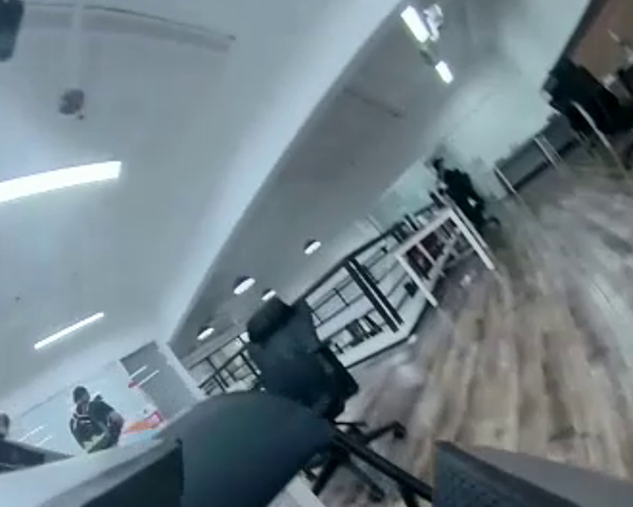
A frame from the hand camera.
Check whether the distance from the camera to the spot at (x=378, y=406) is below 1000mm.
no
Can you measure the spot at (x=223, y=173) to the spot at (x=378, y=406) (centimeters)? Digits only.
311.1
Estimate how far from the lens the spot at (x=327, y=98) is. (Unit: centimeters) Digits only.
266.7
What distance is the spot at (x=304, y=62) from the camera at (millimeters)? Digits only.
2584
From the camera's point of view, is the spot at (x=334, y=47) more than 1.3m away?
yes
